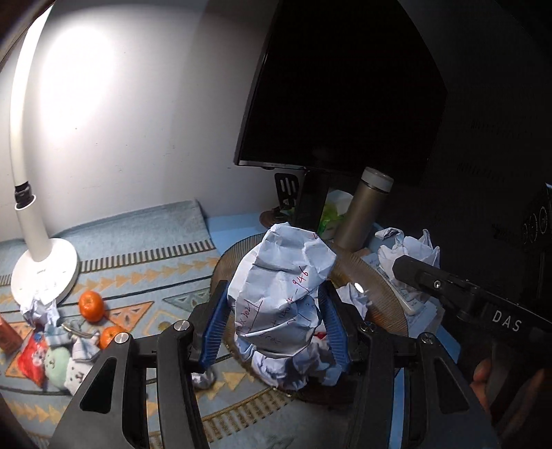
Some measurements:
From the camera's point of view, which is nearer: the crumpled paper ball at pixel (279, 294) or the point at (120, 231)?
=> crumpled paper ball at pixel (279, 294)
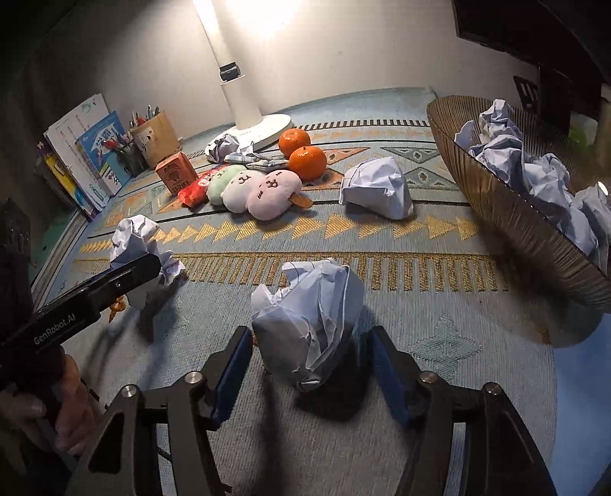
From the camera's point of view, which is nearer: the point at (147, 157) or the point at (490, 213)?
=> point at (490, 213)
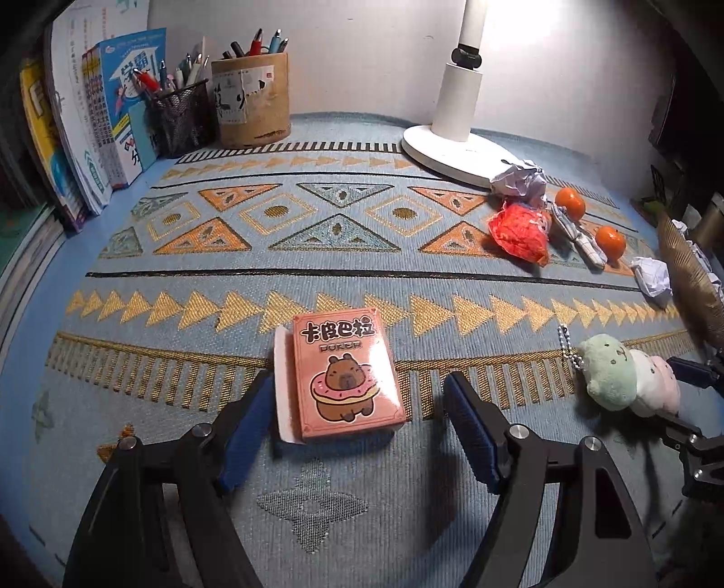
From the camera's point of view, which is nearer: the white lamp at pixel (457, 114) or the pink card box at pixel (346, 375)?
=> pink card box
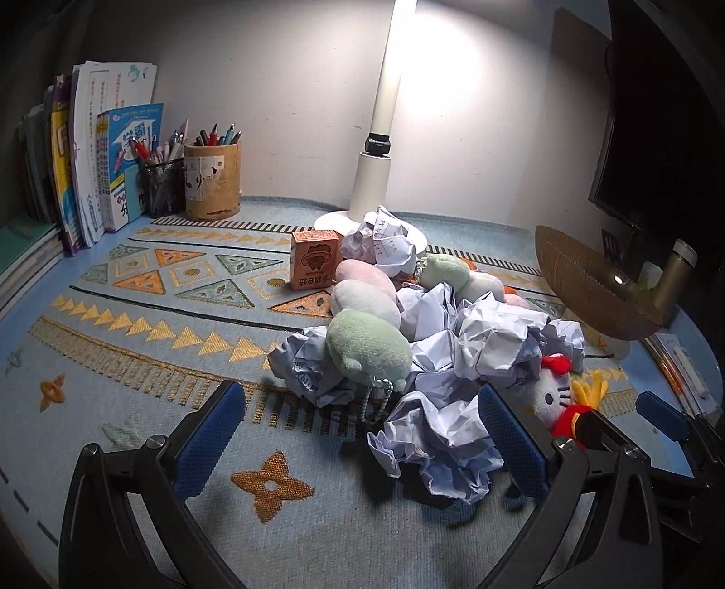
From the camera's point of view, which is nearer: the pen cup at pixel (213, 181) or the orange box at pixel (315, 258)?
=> orange box
